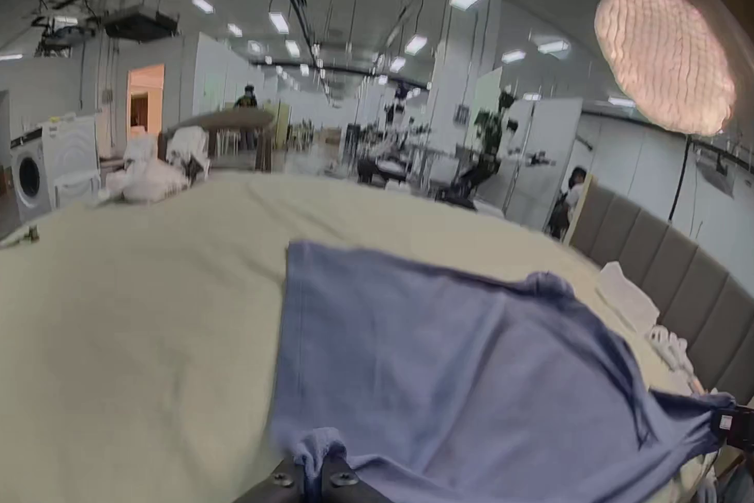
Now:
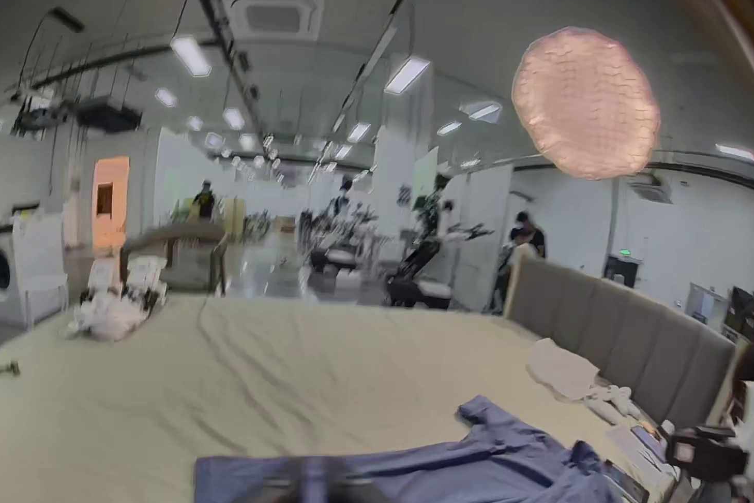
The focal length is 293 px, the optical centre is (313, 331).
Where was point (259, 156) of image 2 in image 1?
[304, 65]
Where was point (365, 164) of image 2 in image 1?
[420, 82]
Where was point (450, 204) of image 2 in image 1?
[513, 125]
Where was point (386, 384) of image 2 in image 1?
[462, 260]
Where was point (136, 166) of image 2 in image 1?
[173, 73]
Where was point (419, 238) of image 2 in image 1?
[477, 155]
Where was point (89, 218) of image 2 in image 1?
[123, 129]
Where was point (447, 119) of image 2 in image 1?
[512, 47]
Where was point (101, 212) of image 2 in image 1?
[135, 124]
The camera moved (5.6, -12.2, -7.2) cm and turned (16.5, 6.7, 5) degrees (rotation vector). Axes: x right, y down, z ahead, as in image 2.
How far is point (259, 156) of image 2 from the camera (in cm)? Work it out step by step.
Match in image 1: (304, 65)
Lens distortion: too large to triangulate
Depth by eye: about 714.8 cm
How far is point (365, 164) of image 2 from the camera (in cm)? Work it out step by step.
Match in image 1: (420, 82)
Lens distortion: too large to triangulate
Depth by eye: about 726.5 cm
